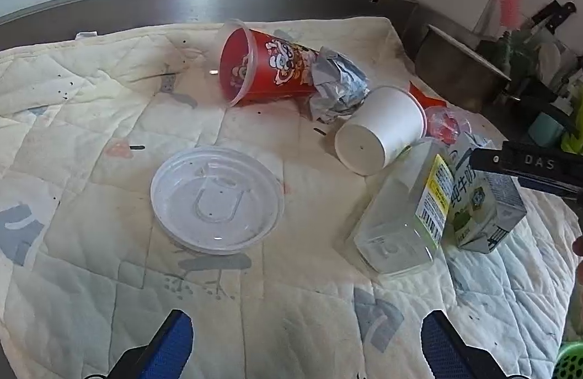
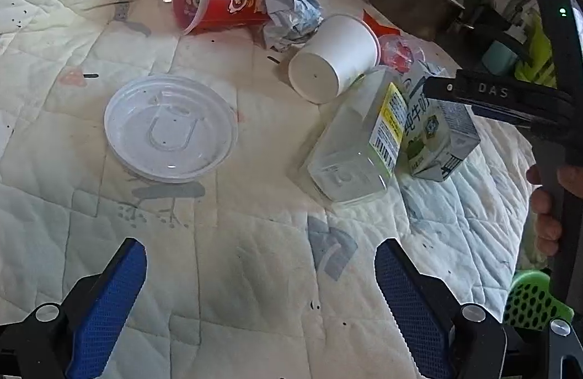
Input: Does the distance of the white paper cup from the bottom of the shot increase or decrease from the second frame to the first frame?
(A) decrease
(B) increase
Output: (A) decrease
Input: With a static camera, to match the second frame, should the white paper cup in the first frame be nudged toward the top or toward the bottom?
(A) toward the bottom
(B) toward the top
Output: (B) toward the top
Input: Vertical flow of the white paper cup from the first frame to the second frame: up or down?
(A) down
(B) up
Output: (B) up
